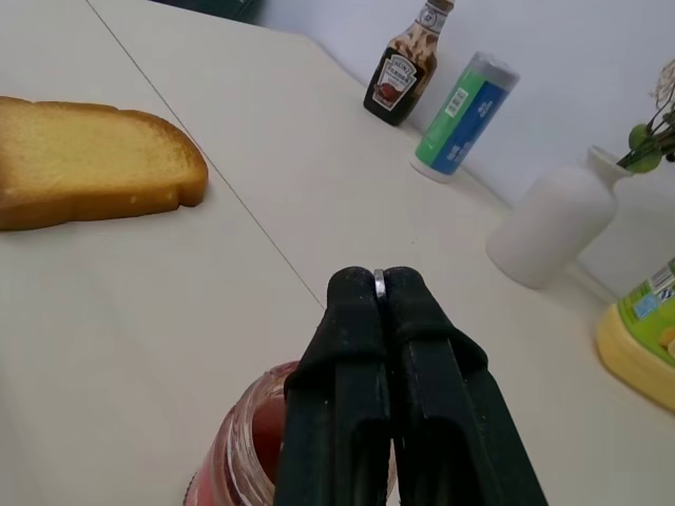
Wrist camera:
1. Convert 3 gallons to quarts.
12 quarts
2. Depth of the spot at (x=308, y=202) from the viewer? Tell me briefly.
Somewhere near 377 mm.
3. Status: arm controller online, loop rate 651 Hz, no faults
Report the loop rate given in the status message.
651 Hz
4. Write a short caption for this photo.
Gripper over a breakfast tabletop
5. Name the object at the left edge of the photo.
A slice of bread
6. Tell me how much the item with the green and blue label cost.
I can't tell its price from the photo.
